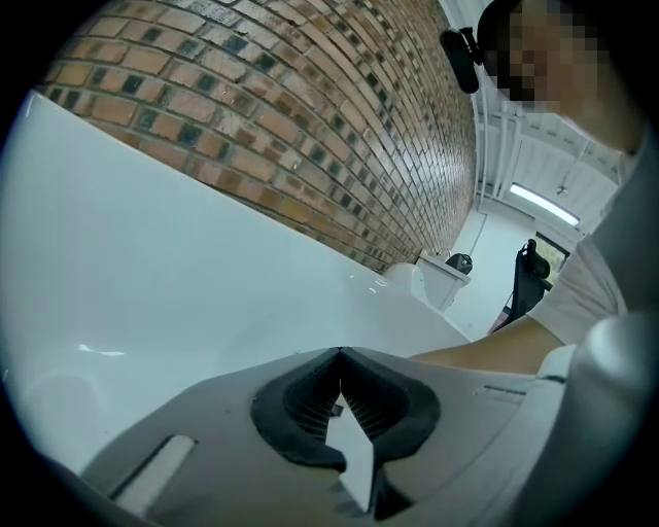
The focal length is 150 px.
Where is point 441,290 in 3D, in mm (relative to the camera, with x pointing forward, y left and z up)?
(1194, -964, -236)

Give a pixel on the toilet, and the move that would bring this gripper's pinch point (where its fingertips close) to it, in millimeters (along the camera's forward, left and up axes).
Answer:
(442, 275), offset (1073, -952, -45)

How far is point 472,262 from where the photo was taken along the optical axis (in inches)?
56.21

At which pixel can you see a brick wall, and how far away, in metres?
(308, 124), 0.327 metres

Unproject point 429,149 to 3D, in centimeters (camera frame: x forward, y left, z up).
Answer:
(67.8, -55.9, 65.3)

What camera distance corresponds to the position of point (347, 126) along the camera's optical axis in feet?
1.265

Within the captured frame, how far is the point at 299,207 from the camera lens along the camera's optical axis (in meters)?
0.447

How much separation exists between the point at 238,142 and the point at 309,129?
18.8 centimetres

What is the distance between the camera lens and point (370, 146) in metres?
0.471

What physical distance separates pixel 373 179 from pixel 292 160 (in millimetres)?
338

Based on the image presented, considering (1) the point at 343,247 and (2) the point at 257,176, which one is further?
(1) the point at 343,247

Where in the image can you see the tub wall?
[154, 277]

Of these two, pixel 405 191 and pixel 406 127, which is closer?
pixel 406 127

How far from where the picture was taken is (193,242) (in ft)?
0.835

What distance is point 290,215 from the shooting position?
444 mm

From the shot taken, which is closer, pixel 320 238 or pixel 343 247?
pixel 320 238

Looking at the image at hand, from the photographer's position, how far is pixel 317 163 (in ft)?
1.327

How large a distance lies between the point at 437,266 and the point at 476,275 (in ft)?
6.075

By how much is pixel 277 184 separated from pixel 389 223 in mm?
608

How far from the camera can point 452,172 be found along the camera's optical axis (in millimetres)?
1005
